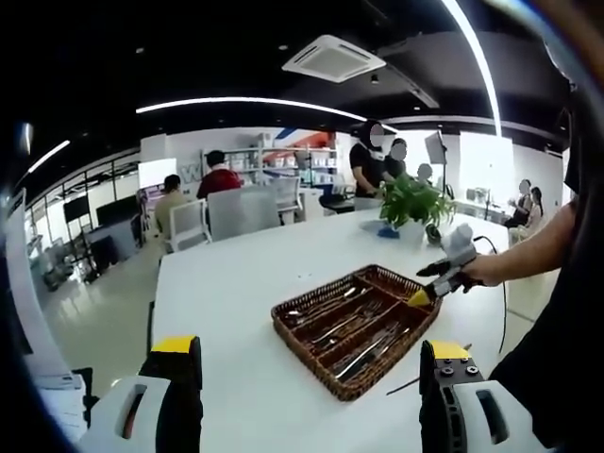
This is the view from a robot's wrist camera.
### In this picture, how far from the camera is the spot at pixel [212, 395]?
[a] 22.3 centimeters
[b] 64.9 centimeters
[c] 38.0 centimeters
a

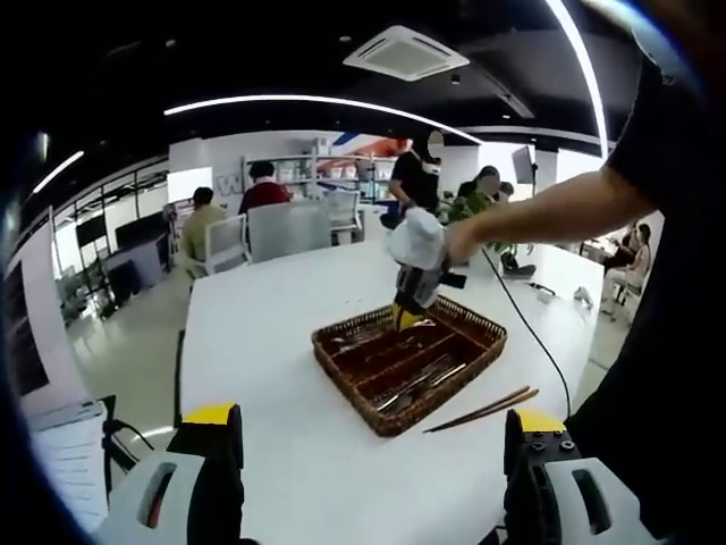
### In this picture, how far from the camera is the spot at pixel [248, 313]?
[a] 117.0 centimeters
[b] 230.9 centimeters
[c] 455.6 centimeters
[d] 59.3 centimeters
d

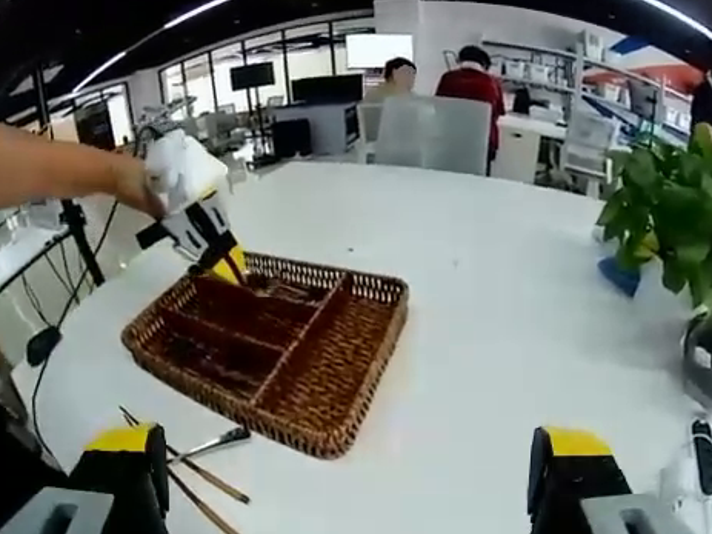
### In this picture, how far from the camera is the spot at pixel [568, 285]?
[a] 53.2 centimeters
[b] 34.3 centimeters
a

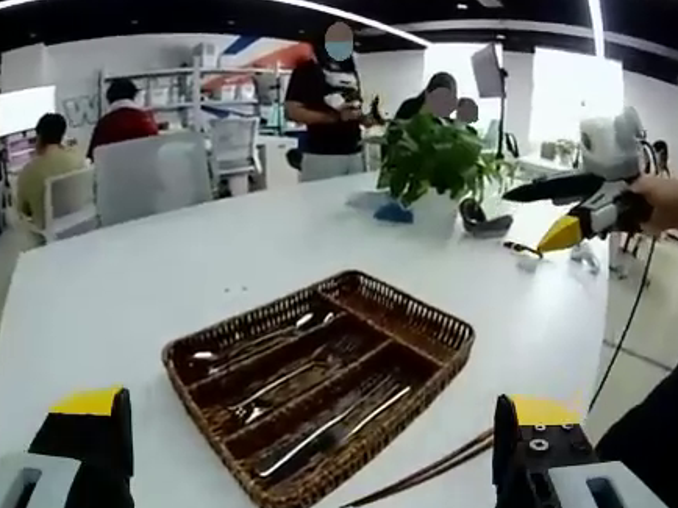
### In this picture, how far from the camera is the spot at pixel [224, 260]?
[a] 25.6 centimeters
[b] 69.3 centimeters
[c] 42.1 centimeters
b

